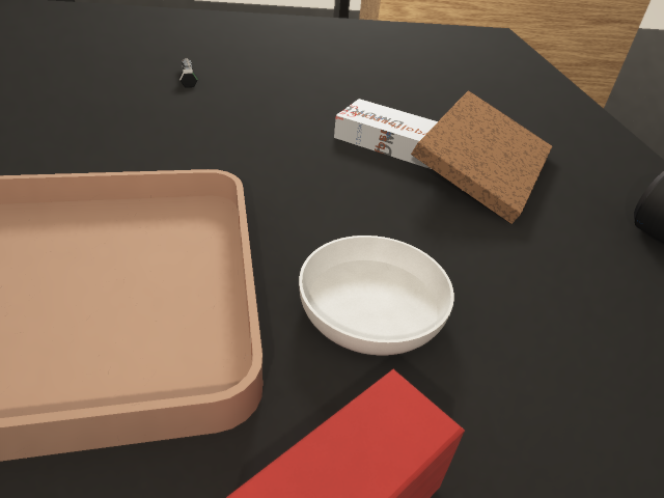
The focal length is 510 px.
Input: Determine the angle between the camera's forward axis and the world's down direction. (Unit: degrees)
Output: 51
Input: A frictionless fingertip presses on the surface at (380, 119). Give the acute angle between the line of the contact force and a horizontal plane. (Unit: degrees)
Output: 90
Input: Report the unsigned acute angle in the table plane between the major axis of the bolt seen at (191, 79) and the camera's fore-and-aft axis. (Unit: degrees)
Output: 19
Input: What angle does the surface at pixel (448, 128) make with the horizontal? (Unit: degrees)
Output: 19
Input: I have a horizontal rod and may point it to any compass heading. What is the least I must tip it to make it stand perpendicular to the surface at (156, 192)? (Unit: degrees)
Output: 2
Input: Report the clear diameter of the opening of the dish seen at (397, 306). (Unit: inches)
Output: 3.2
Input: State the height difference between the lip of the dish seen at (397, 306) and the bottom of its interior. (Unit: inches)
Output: 0.6
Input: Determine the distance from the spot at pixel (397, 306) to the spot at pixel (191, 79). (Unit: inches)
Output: 13.6
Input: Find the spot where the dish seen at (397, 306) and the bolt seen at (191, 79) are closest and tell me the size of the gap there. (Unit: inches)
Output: 11.5
